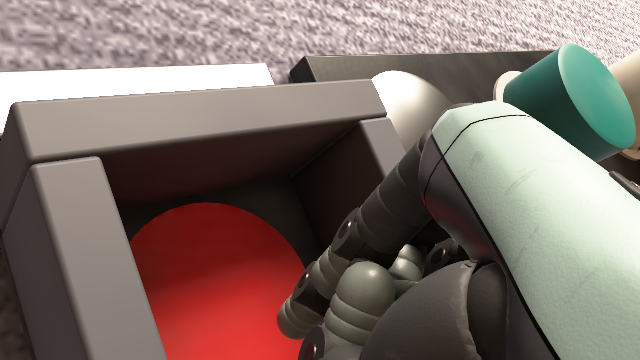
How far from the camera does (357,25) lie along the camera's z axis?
0.38 metres

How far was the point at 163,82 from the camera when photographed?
0.806ft

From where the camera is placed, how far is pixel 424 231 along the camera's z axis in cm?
17.4

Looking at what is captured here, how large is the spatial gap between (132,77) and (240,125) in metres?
0.07

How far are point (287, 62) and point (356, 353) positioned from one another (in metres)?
0.22

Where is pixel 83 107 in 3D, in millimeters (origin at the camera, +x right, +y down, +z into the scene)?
(-72, -22, 169)

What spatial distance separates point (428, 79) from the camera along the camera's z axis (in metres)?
0.37

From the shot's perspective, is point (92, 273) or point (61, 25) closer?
point (92, 273)

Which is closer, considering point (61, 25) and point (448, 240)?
point (448, 240)

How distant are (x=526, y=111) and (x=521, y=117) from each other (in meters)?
0.28

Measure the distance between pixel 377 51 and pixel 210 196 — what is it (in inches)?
7.24

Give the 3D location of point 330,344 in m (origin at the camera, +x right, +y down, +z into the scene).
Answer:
(0.003, 0.044, 0.148)

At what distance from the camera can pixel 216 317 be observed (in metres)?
0.22

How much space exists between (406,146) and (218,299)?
128 millimetres

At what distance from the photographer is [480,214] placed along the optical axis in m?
0.11

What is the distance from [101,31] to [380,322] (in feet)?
0.71

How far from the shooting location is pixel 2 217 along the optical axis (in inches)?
7.47

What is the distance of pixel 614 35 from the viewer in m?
0.66

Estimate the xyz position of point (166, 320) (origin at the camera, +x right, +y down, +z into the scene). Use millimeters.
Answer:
(-58, 53, 209)

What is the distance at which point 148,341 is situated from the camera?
151mm

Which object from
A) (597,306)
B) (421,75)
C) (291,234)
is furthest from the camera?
(421,75)

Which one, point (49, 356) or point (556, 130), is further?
point (556, 130)

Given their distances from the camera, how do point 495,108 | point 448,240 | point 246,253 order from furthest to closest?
point 246,253
point 448,240
point 495,108
